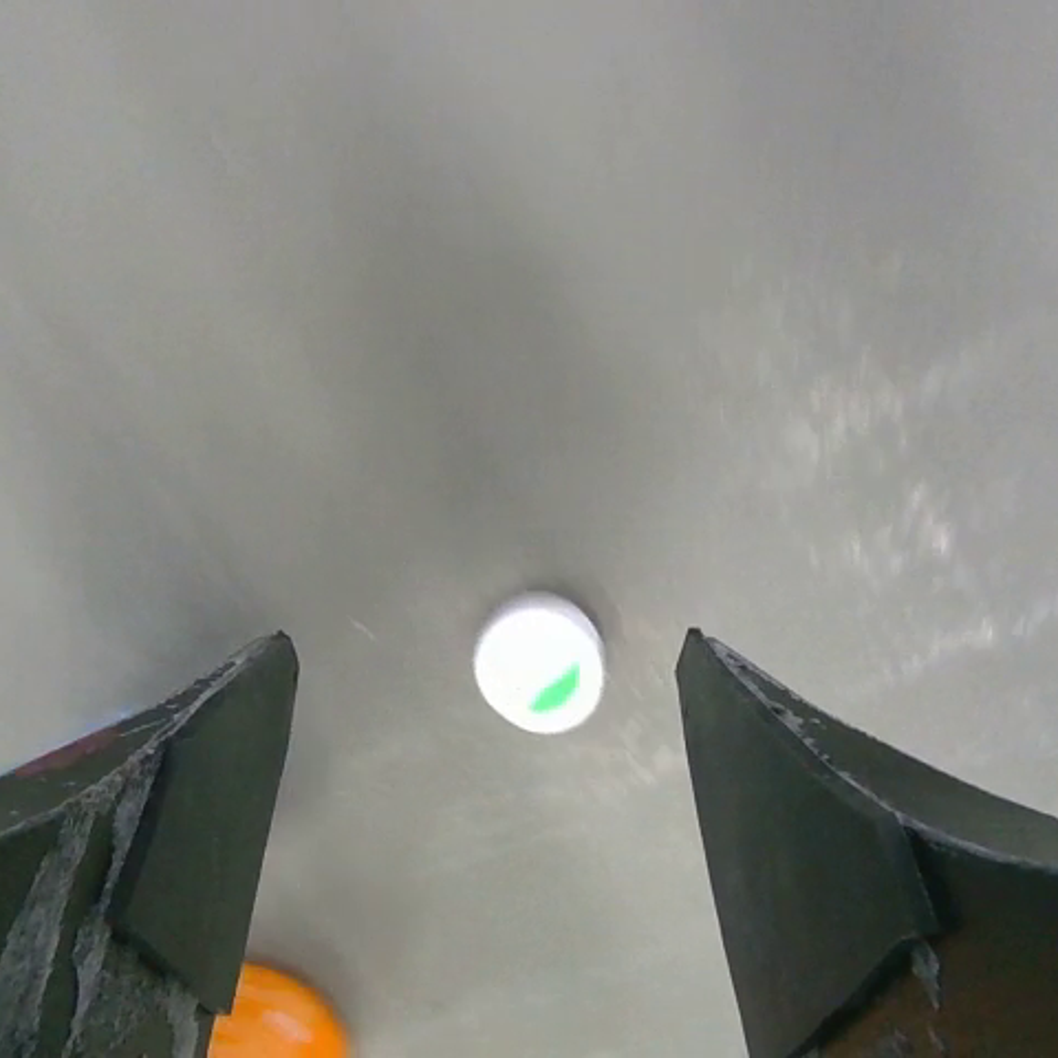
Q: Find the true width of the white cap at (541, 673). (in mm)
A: about 33 millimetres
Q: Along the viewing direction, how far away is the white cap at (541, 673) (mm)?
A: about 223 millimetres
